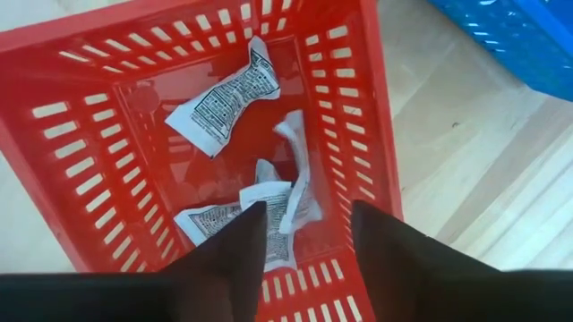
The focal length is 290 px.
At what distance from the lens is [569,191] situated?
0.195 m

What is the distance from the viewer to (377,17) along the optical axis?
84 millimetres

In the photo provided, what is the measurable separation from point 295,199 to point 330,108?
0.046 m

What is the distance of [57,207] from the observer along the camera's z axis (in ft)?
0.315

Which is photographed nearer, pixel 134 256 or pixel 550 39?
pixel 550 39

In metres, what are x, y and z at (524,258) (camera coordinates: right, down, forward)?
(0.174, 0.069, 0.209)

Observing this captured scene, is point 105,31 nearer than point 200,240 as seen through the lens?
Yes

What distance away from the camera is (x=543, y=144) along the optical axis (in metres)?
0.178

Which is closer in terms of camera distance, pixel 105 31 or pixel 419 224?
pixel 105 31

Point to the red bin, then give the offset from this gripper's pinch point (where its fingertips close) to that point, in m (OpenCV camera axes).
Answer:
[81,134], offset (-0.088, -0.029, 0.001)

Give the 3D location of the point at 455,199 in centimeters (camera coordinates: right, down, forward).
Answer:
(10.6, 2.3, 18.0)

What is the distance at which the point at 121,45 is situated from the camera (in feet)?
0.312

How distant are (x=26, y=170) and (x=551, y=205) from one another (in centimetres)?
28.3

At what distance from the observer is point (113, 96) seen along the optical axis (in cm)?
13.0

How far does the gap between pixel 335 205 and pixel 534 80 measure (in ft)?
0.388

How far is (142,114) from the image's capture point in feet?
0.449

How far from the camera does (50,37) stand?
0.078 meters

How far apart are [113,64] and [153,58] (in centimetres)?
1.5
